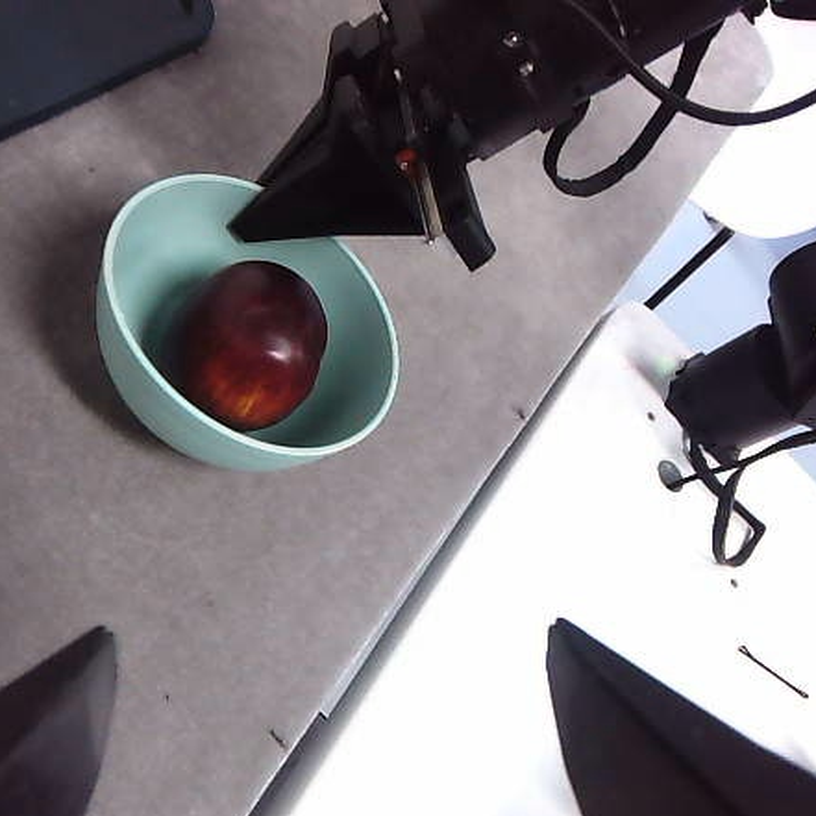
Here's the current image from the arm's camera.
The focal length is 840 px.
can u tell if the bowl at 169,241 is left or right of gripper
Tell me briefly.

The bowl at 169,241? left.

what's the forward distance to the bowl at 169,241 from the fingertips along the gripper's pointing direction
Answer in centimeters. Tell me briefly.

Around 23.6 centimetres to go.

